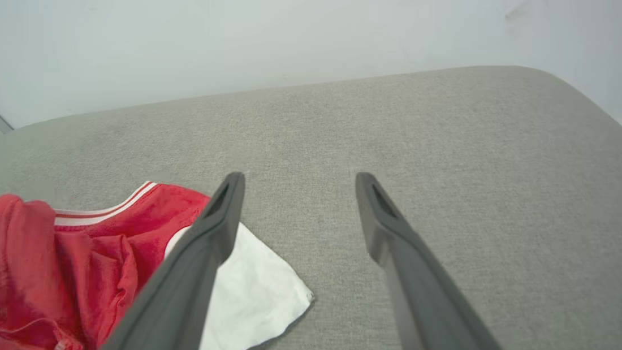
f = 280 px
Could you estimate how far the point at <267, 334> is from the camera (centimeters)? Roughly is fine. Number only.
Answer:
19
Tell me how far it is between the point at <219, 201> and the point at <585, 300>. Report lengths in centimeters. Roughly is fine. Number only.
Answer:
25
What depth would a depth sensor at the camera report for the point at <429, 305> (centimeters)? Roughly is fine. Number only.
Answer:
6
How far into the scene is the point at <600, 186>, counting from the camera (centimeters)? Roughly is fine. Number only.
Answer:
25
Range to the point at <410, 276> (centimeters)? Roughly is fine. Number only.
Answer:
7
Give me the range from the camera to the point at <219, 201>. Report lengths in centimeters. Roughly is fine. Number only.
Answer:
9
Is the point at <585, 300> or the point at <380, 228> the nearer one?
Answer:
point at <380, 228>
